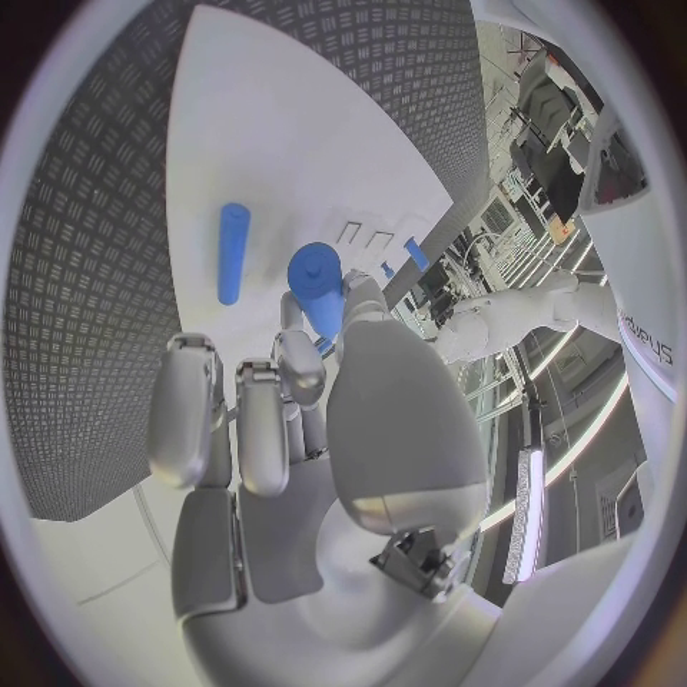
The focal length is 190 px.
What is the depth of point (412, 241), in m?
0.249
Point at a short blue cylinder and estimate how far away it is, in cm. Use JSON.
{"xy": [235, 221], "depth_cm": 7.3}
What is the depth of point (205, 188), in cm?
6.3
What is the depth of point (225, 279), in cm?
9.3
